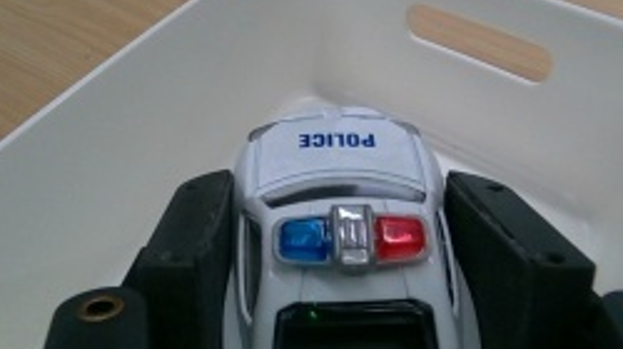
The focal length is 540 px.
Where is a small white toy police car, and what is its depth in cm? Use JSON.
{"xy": [350, 322], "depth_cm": 7.9}
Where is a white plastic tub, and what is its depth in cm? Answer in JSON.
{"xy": [606, 138], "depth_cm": 23.2}
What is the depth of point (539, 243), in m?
0.075
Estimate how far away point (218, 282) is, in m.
0.082
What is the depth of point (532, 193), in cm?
26.7
